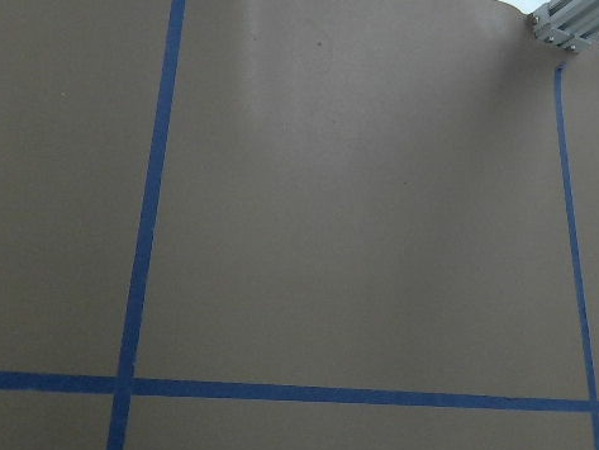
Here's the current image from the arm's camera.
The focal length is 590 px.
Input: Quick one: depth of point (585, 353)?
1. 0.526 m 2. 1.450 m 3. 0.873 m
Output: 1
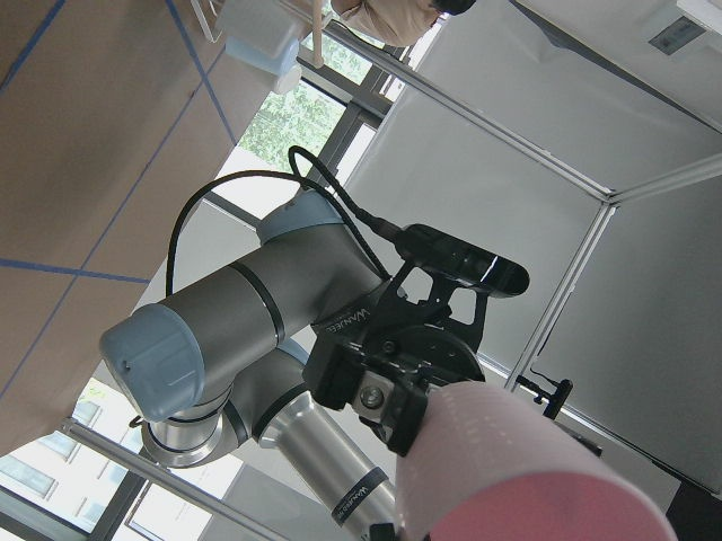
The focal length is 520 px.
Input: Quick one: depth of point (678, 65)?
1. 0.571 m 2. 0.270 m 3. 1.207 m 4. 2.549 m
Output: 4
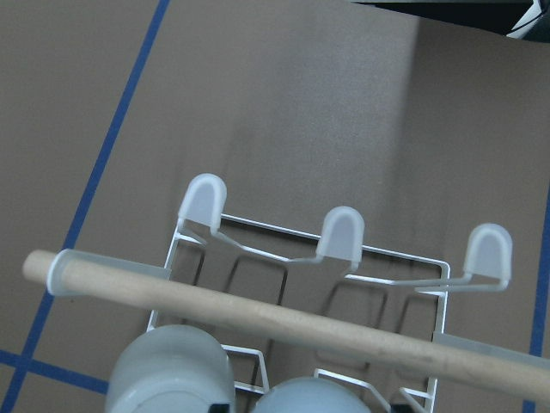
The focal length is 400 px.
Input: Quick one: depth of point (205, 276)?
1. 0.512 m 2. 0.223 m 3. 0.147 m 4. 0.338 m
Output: 4
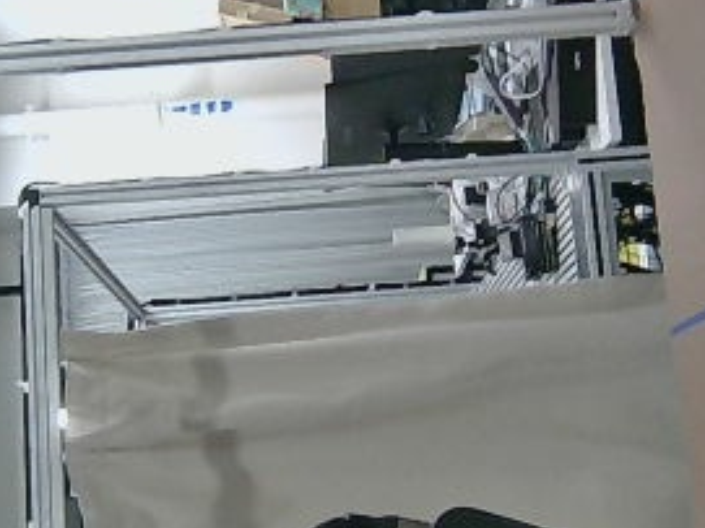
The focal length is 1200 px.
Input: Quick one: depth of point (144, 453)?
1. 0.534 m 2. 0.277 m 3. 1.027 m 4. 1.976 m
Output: 4
